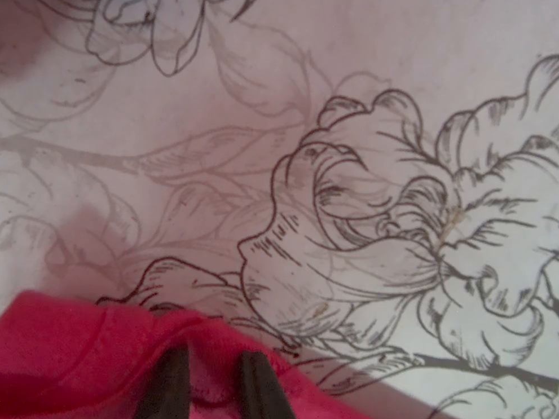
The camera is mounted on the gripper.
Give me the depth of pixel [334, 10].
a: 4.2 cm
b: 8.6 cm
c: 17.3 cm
b: 8.6 cm
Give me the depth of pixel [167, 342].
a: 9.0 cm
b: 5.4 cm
a: 9.0 cm
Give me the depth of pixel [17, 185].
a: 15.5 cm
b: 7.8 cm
b: 7.8 cm
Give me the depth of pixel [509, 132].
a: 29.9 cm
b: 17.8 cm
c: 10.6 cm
c: 10.6 cm
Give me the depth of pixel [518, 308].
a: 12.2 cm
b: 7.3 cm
a: 12.2 cm
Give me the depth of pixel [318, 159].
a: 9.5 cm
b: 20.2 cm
a: 9.5 cm
